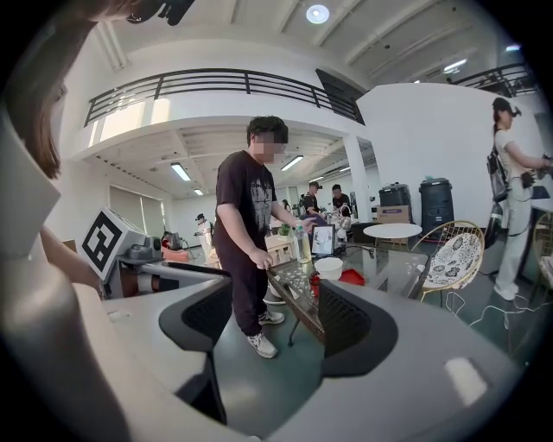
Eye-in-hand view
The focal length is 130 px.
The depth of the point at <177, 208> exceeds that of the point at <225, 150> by 1.44 meters.
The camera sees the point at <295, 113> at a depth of 1.88 meters.
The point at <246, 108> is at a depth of 1.58 meters.
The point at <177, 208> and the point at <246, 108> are 4.49 meters apart.
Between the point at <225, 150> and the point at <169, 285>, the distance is 3.43 meters.
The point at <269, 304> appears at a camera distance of 1.19 meters.
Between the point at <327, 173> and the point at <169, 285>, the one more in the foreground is the point at <169, 285>.
